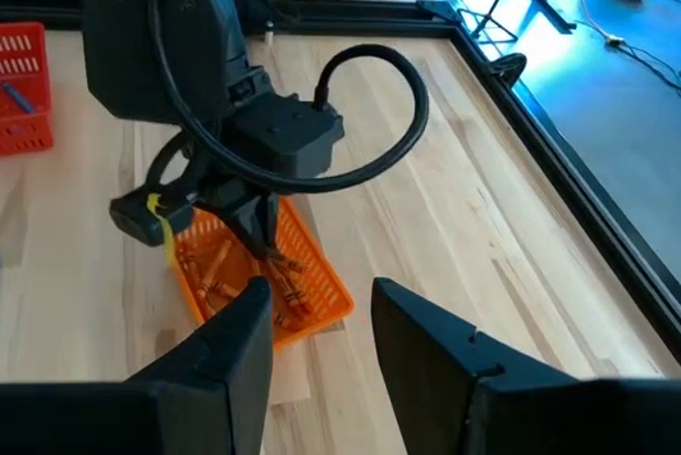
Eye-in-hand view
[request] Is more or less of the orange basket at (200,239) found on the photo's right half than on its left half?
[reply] less
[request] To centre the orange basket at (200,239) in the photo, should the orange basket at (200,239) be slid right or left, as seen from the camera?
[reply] right
